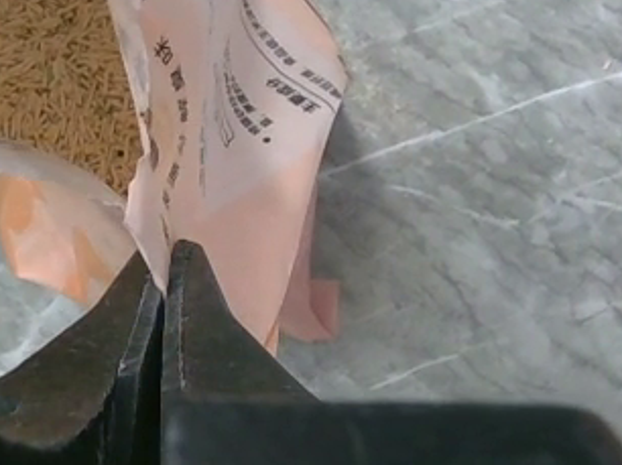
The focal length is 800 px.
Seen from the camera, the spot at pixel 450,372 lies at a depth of 287 mm.
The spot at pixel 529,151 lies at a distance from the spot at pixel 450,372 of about 82 mm.
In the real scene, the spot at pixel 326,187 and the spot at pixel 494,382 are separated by 88 mm, point to point.
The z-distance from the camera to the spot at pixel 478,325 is 288 mm.
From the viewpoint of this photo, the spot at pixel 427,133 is 296 mm away.
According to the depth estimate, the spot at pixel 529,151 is 292 mm from the camera.
